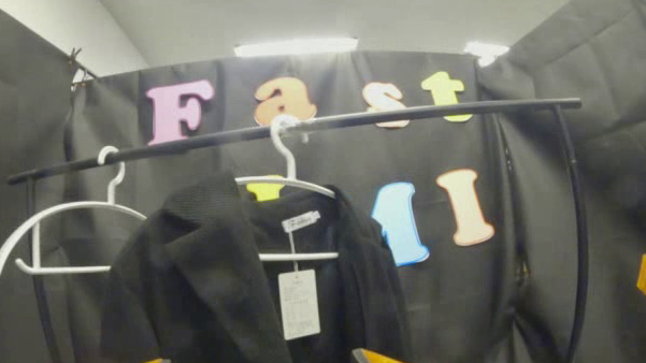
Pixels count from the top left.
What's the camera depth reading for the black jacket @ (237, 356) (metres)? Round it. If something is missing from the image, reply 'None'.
0.26 metres
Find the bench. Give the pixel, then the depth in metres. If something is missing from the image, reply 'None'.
None
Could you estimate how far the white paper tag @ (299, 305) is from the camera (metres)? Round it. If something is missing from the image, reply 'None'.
0.40 metres
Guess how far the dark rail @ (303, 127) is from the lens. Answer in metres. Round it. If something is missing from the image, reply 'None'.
0.44 metres
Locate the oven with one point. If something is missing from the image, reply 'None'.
None
